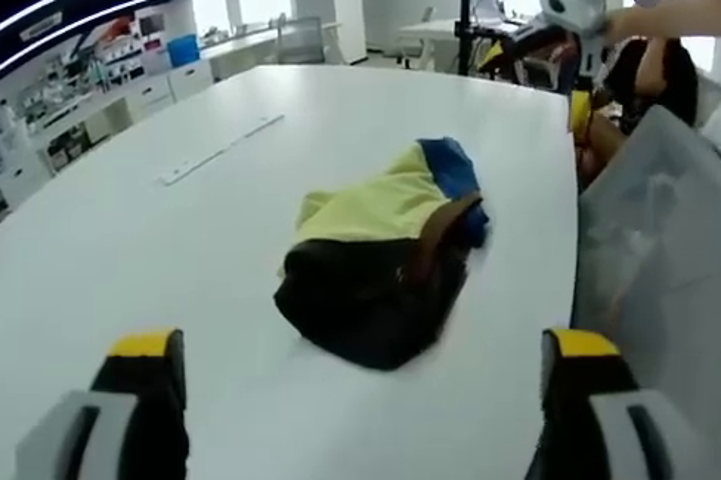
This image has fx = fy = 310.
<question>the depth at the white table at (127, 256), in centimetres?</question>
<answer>32.5</answer>
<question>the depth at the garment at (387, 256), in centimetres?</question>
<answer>23.3</answer>
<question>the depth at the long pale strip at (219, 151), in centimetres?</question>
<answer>53.7</answer>
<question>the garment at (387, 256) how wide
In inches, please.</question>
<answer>6.7</answer>
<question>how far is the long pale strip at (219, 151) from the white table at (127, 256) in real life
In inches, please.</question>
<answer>10.8</answer>
